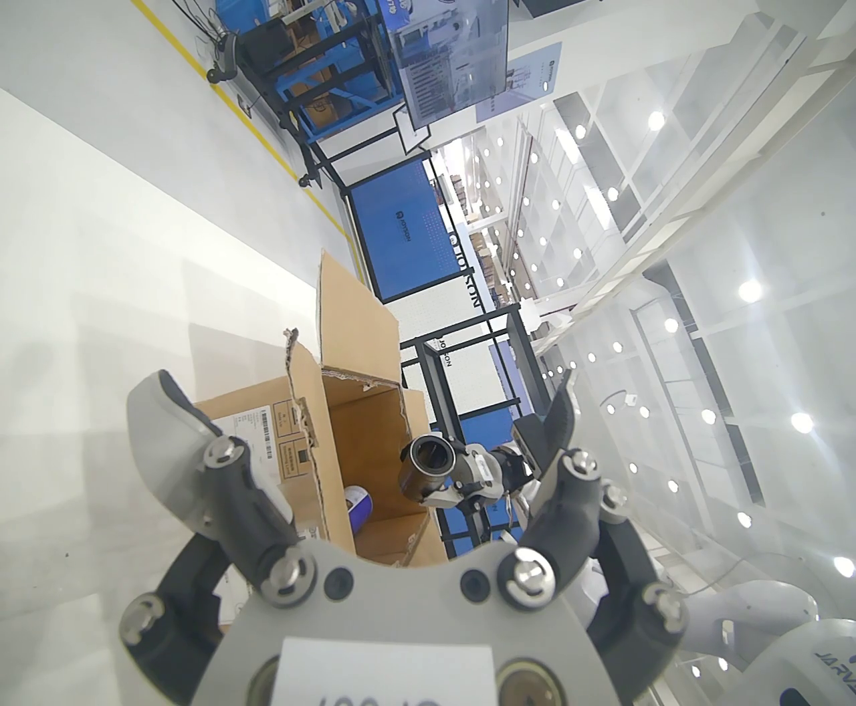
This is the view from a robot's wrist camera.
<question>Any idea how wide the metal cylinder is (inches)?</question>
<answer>1.9 in</answer>
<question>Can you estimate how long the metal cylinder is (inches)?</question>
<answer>3.0 in</answer>
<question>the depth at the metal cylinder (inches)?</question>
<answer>14.0 in</answer>
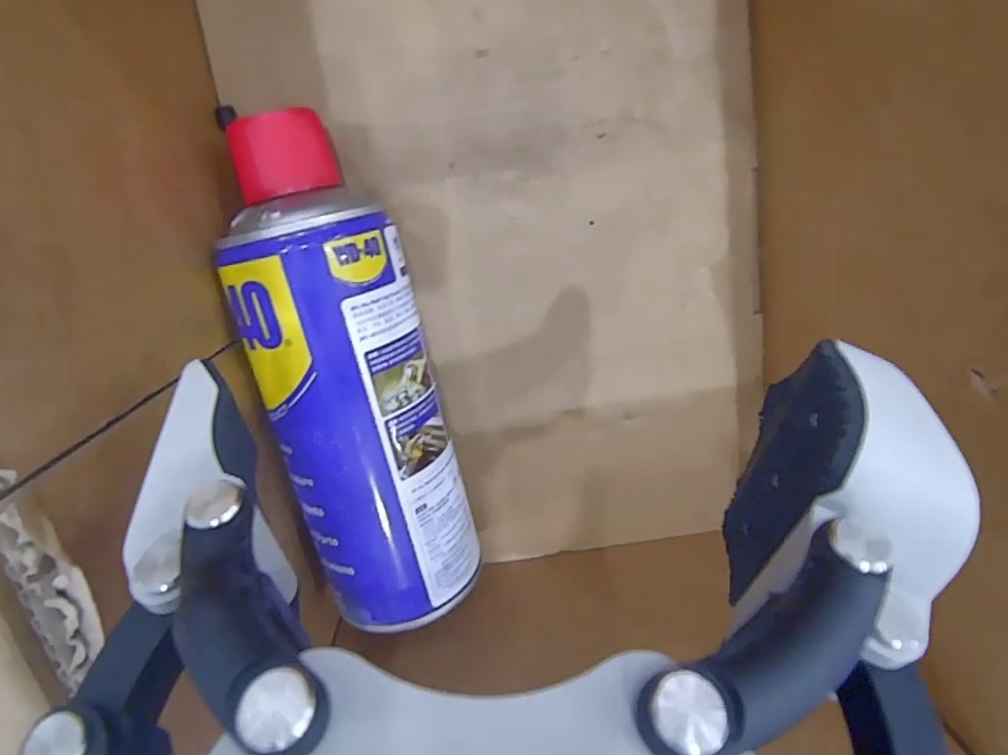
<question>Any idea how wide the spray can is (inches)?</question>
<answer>2.3 in</answer>
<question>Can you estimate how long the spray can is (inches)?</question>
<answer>7.6 in</answer>
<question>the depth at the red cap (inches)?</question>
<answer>7.0 in</answer>
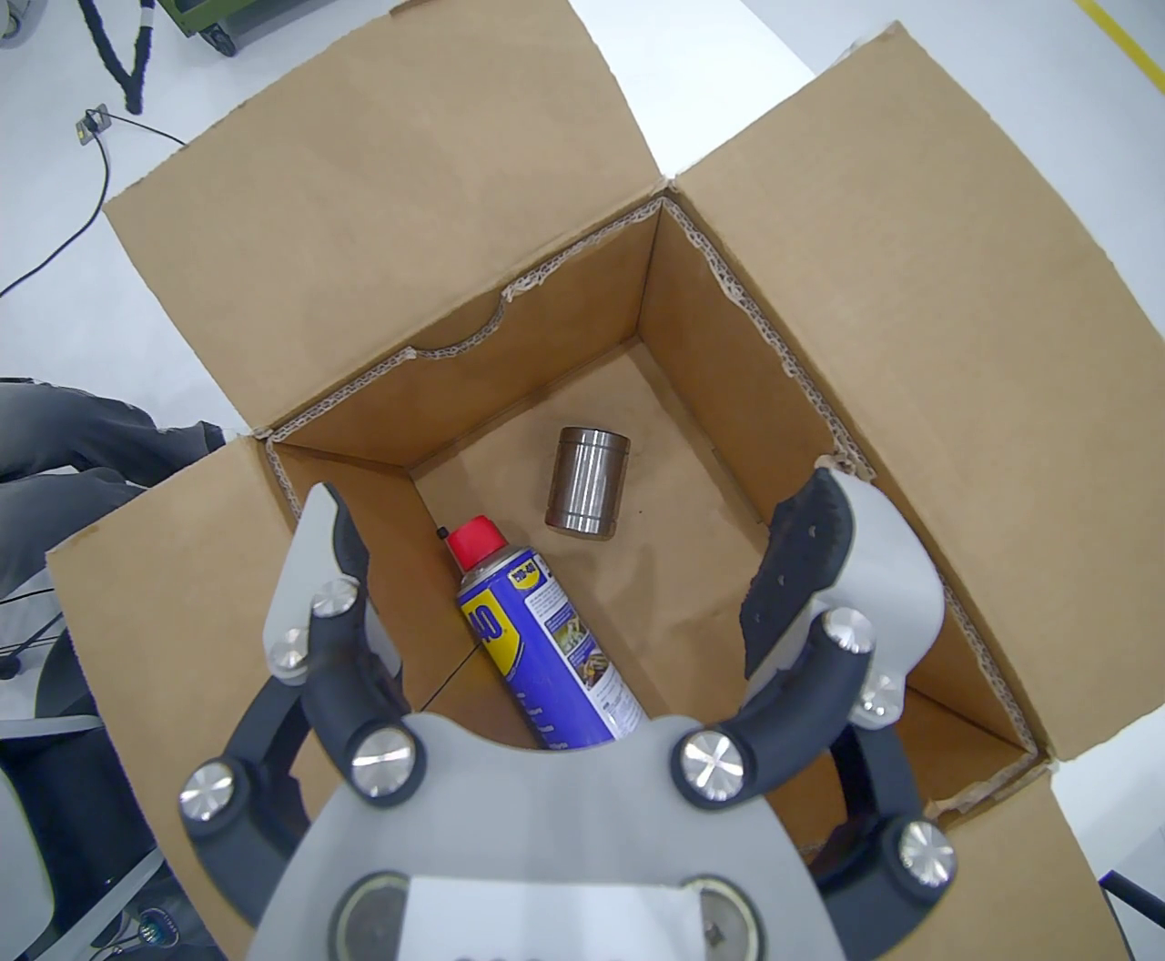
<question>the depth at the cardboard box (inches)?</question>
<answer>7.8 in</answer>
